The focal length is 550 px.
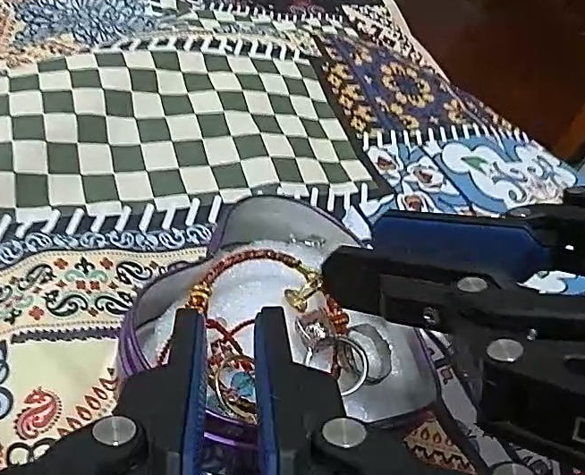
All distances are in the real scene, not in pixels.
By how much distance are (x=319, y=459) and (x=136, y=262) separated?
14.2cm

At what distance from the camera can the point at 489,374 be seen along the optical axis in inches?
3.84

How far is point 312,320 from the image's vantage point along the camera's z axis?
0.608 ft

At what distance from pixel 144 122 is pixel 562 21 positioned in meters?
1.928

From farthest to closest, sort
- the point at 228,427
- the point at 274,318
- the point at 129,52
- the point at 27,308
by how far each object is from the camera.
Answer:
the point at 129,52 > the point at 27,308 > the point at 228,427 > the point at 274,318

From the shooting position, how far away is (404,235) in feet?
0.557

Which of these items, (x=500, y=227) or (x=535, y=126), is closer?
(x=500, y=227)

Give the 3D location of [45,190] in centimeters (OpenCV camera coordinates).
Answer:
(-10.0, -1.8, 20.7)

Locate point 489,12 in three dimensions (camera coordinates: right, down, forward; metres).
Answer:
(0.821, -0.889, 1.997)

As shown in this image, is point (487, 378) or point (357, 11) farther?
point (357, 11)

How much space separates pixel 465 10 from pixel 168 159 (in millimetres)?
2091

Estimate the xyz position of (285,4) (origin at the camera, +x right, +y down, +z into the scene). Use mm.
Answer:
(-4, -257, 572)

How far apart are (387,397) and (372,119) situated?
0.639 feet

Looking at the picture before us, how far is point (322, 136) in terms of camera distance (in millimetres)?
292

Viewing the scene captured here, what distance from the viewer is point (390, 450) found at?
0.080 metres

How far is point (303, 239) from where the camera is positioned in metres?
0.203

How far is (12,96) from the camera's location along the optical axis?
0.216m

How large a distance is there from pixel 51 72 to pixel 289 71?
0.135 meters

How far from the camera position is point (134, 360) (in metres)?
0.143

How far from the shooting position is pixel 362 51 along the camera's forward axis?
36.4 cm

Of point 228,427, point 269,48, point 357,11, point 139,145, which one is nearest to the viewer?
point 228,427

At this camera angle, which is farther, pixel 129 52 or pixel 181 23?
pixel 181 23

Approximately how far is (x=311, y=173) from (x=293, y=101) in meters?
0.051
